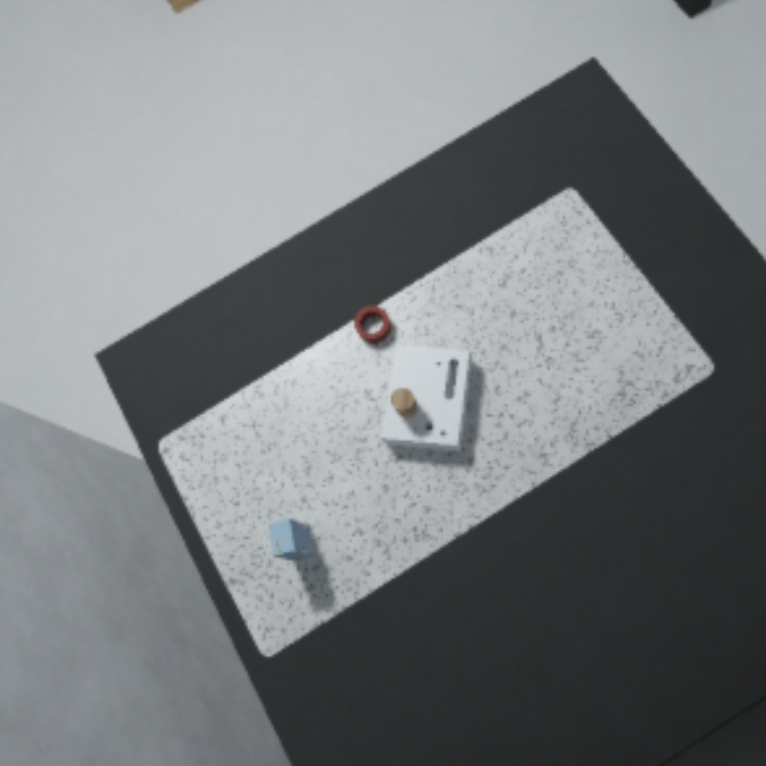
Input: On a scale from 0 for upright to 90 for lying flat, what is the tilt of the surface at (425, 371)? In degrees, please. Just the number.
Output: 90
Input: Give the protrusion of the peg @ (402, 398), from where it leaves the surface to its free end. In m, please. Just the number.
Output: 0.04
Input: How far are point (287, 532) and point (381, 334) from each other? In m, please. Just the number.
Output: 0.29
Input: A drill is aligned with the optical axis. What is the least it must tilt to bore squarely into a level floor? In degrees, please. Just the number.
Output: 22
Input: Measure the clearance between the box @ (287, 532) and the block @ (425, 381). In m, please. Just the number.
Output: 0.14
